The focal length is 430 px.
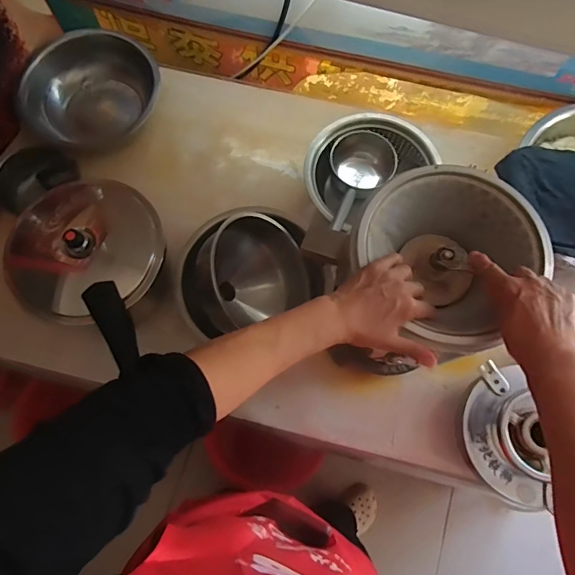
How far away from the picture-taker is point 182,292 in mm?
832

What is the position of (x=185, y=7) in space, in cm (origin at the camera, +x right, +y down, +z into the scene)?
(-24.1, -65.9, 102.1)

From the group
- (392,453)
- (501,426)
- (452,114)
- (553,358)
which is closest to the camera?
(553,358)

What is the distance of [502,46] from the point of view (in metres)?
0.939

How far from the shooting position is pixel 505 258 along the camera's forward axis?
0.560m

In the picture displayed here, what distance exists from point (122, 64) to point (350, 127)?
0.587m

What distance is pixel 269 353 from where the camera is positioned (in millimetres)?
426

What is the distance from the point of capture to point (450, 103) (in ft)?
3.584

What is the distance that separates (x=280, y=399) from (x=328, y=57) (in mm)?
815

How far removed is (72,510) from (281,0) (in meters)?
0.995

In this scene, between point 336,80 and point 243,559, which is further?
point 336,80

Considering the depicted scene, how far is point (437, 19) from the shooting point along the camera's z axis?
937 millimetres

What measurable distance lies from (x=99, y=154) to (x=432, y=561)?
4.733 feet

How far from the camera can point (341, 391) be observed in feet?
2.964

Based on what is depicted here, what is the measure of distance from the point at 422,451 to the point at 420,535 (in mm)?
603

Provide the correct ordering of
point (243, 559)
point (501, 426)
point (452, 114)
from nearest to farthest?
point (243, 559), point (501, 426), point (452, 114)

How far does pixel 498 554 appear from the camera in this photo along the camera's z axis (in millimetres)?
1336

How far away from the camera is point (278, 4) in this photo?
92.7cm

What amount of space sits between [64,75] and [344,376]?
97.7 centimetres

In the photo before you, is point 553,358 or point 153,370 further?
point 553,358

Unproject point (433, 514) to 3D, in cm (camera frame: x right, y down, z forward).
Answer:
(44.1, 68.6, 132.0)

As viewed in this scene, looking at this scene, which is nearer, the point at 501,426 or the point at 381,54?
the point at 501,426

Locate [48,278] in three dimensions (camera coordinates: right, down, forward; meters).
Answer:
(-0.500, -0.020, 0.905)
